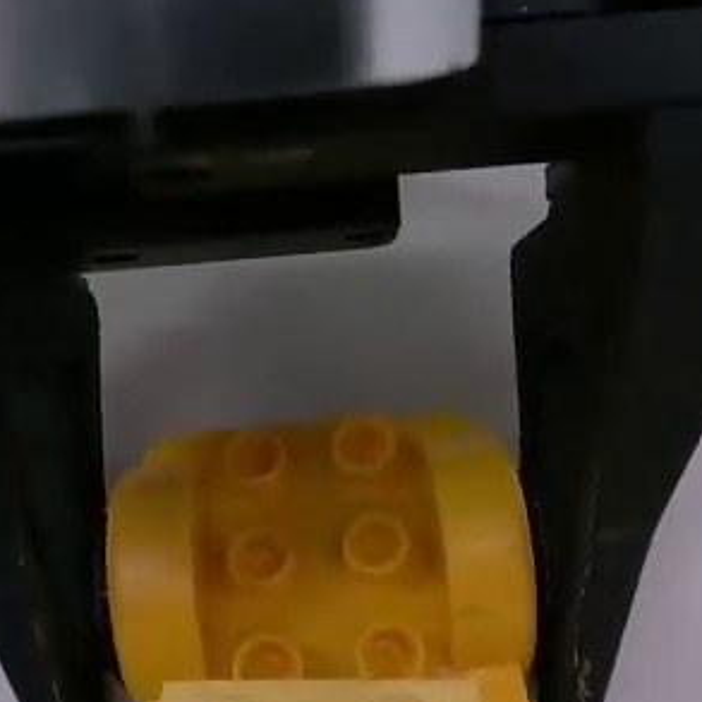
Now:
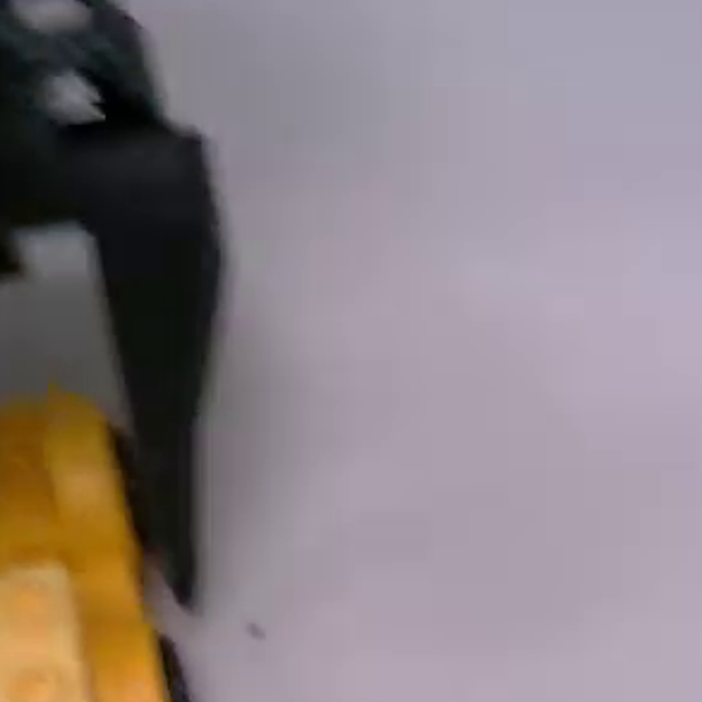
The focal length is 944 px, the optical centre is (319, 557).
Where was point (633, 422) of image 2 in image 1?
out of view
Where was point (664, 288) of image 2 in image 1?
out of view
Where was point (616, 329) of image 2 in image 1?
out of view
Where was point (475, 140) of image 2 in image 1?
out of view
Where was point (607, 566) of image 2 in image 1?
out of view
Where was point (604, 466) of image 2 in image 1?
out of view
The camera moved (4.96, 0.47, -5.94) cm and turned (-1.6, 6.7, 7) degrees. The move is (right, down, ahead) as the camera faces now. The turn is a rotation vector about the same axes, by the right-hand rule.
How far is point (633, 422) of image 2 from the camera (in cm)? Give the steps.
In image 1: out of view, so can't triangulate
Depth by eye ≈ 22.4 cm
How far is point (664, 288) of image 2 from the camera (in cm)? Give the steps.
In image 1: out of view, so can't triangulate
Depth by eye ≈ 23.9 cm
